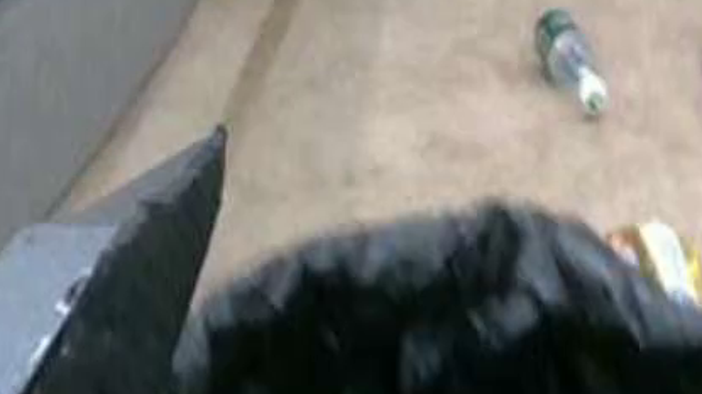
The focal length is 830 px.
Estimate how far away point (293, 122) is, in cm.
106.2
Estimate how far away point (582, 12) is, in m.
1.317
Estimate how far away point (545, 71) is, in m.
1.140
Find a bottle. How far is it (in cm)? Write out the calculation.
Location: (564, 49)
Edge pixels: (546, 11), (590, 115)
Apparent span = √((590 - 546)² + (115 - 11)²) = 113 px
Real span ≈ 14.9 cm
Distance from the camera = focal length × real span / apparent span = 830 × 14.9 / 113 = 109.4 cm
